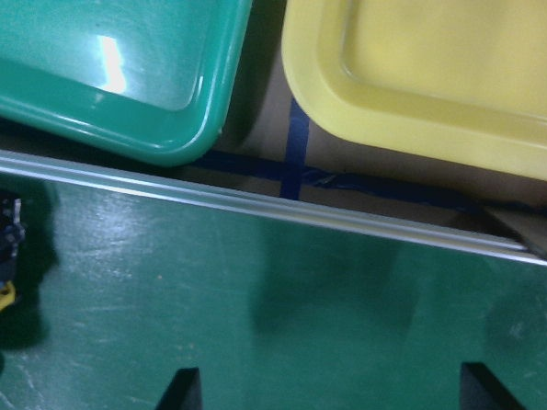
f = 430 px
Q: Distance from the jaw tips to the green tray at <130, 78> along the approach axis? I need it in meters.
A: 0.054
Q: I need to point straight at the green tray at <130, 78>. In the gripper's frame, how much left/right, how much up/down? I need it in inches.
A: left: 3.6, then up: 4.7
